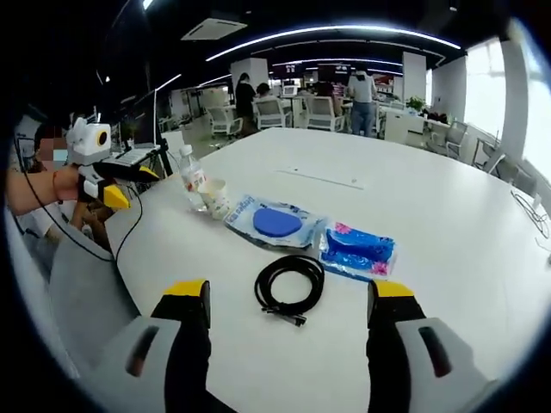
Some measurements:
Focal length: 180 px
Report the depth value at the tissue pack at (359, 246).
0.29 metres

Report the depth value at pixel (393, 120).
2.42 metres

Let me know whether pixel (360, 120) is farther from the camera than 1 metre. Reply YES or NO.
YES

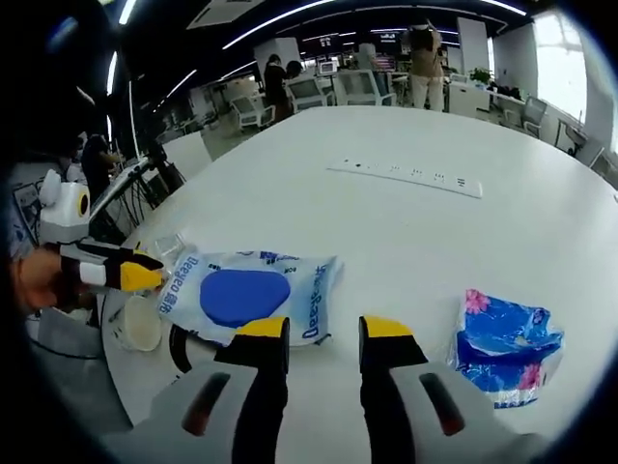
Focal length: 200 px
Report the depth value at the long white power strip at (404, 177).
0.33 metres

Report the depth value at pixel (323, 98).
2.36 metres

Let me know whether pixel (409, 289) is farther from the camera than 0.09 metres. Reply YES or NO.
YES

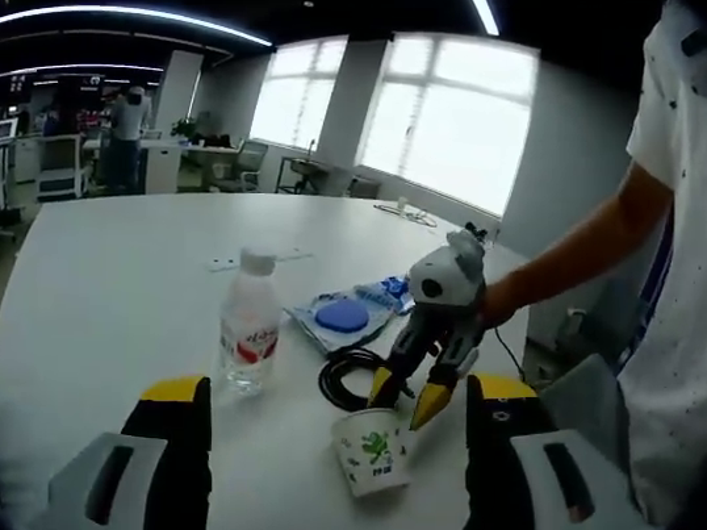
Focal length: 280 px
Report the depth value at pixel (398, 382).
0.28 metres

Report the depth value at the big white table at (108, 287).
0.33 metres

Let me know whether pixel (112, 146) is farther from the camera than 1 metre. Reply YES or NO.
YES

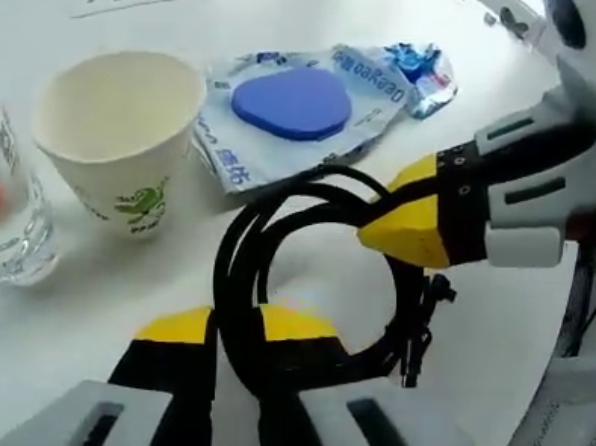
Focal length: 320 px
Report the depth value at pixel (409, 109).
0.30 metres

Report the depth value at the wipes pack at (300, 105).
0.24 metres

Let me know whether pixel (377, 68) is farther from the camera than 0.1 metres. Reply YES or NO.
YES

